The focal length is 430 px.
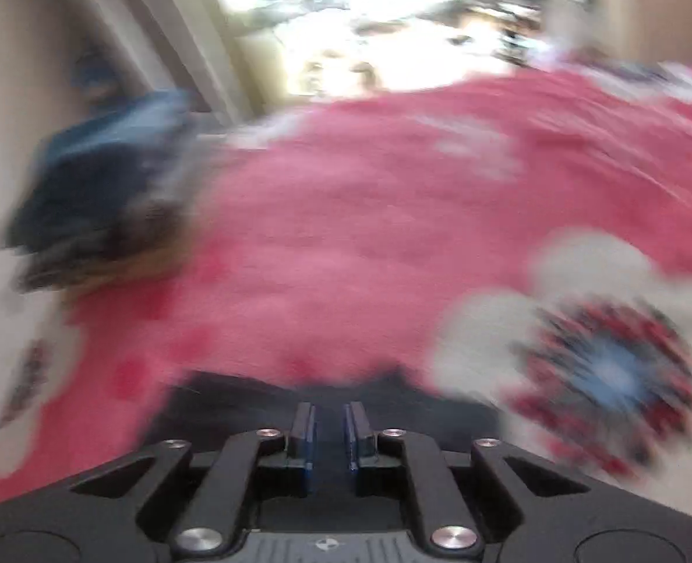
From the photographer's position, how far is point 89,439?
0.305 metres

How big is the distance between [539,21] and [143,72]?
66.34 inches

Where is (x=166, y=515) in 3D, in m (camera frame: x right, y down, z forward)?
(-0.031, 0.040, 0.063)

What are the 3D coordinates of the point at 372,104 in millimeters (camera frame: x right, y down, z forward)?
(37, -242, 559)

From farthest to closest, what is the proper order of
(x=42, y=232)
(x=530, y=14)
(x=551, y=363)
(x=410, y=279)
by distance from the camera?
(x=530, y=14)
(x=42, y=232)
(x=410, y=279)
(x=551, y=363)

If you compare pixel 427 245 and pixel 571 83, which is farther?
pixel 571 83

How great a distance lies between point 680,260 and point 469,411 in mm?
206

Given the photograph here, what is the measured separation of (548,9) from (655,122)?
5.281 feet

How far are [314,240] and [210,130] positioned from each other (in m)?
0.240

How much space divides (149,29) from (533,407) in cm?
151.3

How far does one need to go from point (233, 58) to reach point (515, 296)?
1.672 m

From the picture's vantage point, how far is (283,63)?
6.441 ft

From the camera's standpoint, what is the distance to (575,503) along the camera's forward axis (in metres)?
0.059

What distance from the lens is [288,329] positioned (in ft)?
1.075

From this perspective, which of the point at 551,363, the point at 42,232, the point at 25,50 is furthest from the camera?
the point at 25,50

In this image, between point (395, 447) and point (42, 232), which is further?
point (42, 232)

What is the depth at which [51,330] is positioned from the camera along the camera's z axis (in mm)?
447

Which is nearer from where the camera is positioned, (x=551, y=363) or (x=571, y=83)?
(x=551, y=363)

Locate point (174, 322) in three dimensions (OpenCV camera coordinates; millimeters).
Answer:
(-156, 36, 375)

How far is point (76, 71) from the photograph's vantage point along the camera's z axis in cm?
116.8

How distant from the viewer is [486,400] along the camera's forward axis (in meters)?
0.238

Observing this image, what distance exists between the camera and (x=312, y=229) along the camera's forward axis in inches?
16.08

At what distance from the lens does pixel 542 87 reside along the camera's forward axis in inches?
18.95
